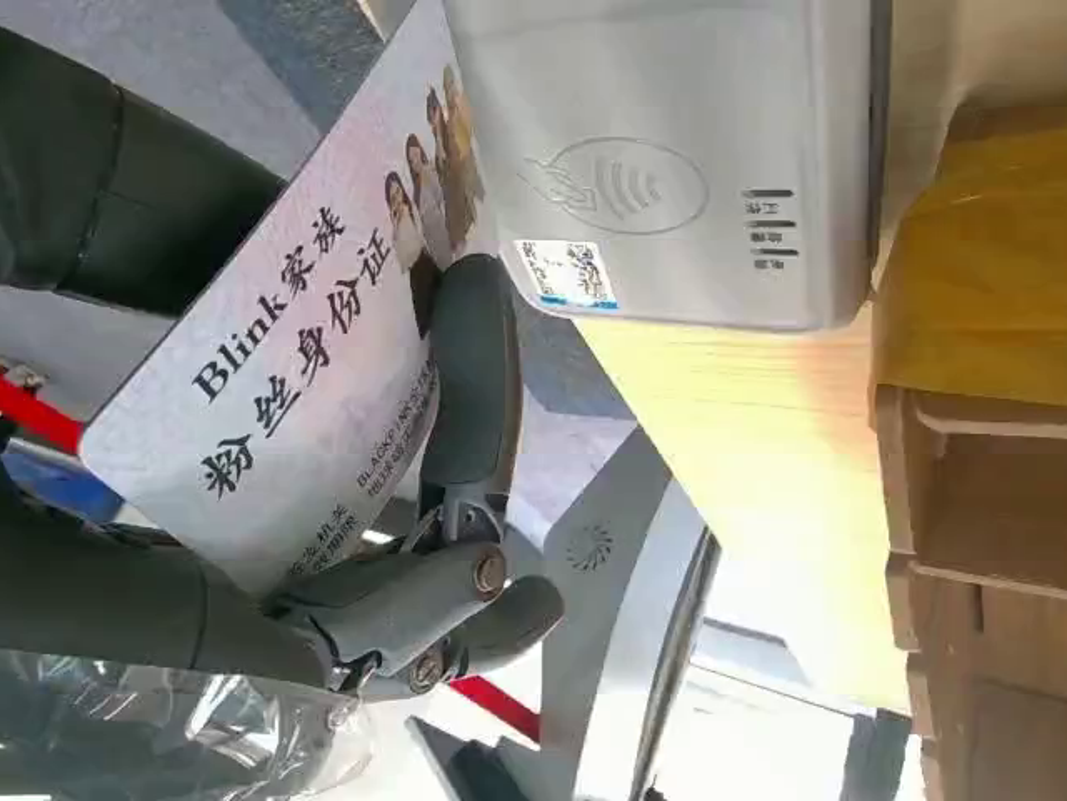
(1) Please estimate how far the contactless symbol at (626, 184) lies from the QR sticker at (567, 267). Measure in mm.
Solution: 35 mm
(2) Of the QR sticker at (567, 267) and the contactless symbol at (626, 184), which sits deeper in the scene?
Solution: the QR sticker
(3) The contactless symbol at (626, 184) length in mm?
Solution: 38 mm
